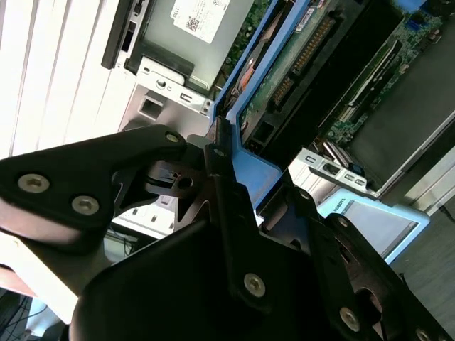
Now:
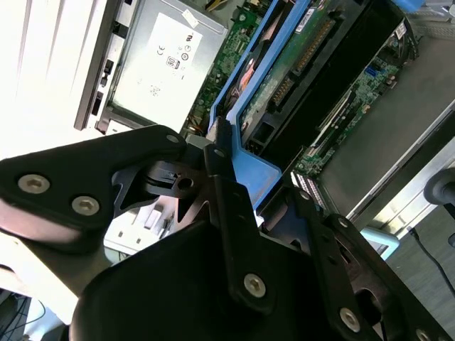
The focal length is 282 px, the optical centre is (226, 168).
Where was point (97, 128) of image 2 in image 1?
[127, 67]
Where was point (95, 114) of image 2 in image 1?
[126, 49]
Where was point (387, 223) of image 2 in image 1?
[417, 199]
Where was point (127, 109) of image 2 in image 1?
[160, 46]
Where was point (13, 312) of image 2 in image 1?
[16, 306]
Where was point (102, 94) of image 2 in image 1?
[134, 25]
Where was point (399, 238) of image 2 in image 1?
[429, 215]
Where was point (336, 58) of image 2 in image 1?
moved
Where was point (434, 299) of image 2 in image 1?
[442, 294]
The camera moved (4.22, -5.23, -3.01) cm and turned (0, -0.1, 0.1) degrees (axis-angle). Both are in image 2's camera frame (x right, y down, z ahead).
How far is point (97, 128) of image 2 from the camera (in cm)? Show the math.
Same point in image 1: (127, 67)
Lens distortion: small
With the camera's turn undone = (127, 67) rotated by (0, 0.1, -0.1) degrees = (127, 67)
Shift in y = 67 − 128 = -61 px
Pixels from centre = 67 − 168 = -101 px
Depth = (focal length × move down − pixels from centre × move ahead) / shift = (282 × (-5.23) − (-101) × (-3.01)) / (-61) = (-1474.86 − 304.01) / (-61) = -1778.87 / (-61) = 29.2 cm
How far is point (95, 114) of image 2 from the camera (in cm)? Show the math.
Same point in image 1: (126, 49)
Lens distortion: small
With the camera's turn undone = (126, 49) rotated by (0, 0.1, -0.1) degrees = (126, 49)
Shift in y = 49 − 114 = -65 px
Pixels from centre = 49 − 168 = -119 px
Depth = (focal length × move down − pixels from centre × move ahead) / shift = (282 × (-5.23) − (-119) × (-3.01)) / (-65) = (-1474.86 − 358.19) / (-65) = -1833.05 / (-65) = 28.2 cm
